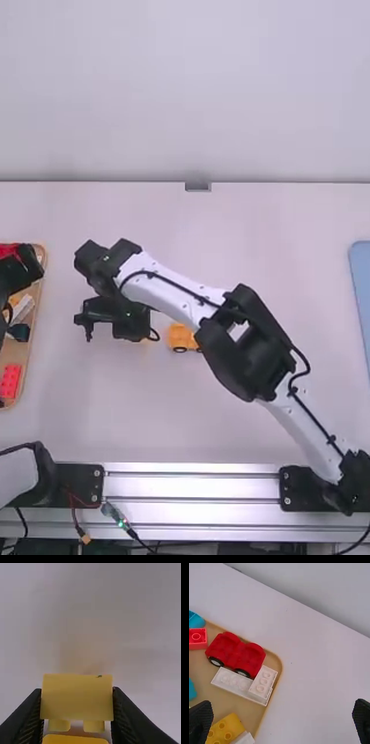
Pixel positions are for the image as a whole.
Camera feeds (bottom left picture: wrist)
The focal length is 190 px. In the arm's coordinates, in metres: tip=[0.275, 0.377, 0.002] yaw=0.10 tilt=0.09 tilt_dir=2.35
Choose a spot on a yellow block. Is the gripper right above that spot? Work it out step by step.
Yellow block: pixel (77, 698)
Spot straight below the gripper: (77, 699)
Offset right in the image ≈ 0.001 m
Offset up in the image ≈ 0.006 m
Image right, in the arm's axes = (cos(yaw), sin(yaw)) = (cos(0.10), sin(0.10)) = (0.995, 0.100)
Image up, in the arm's axes = (-sin(yaw), cos(yaw)) = (-0.100, 0.995)
Move = offset right × image right + offset up × image up = 0.001 × (0.995, 0.100) + 0.006 × (-0.100, 0.995) = (0.000, 0.006) m
Goal = tip + move = (0.275, 0.377) + (0.000, 0.006) = (0.275, 0.383) m
Distance to move = √(0.000² + 0.006²) = 0.006 m
Lined up (within 0.02 m)? 0.006 < 0.02, so yes
